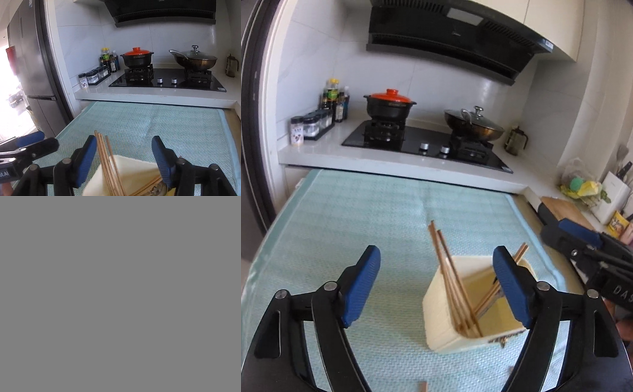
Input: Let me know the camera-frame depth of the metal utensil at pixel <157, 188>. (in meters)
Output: 0.182 meters.
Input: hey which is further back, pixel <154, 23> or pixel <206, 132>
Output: Pixel <154, 23>.
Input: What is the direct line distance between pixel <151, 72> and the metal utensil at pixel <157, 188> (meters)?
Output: 0.813 meters.
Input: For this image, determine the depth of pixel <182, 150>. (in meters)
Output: 0.332 meters.
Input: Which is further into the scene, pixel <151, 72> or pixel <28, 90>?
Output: Pixel <28, 90>.
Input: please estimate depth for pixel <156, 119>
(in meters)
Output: 0.507 meters.
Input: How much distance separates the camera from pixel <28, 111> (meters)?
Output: 1.512 meters.
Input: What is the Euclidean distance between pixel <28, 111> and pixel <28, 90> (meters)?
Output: 0.660 meters.
